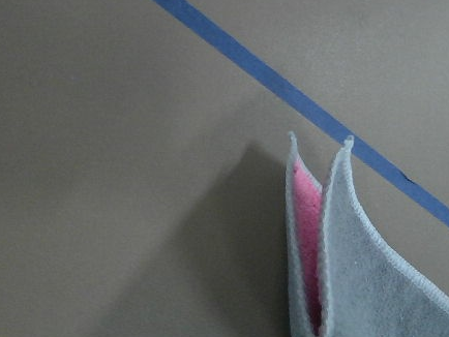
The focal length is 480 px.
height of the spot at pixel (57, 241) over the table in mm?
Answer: It's 0 mm up.
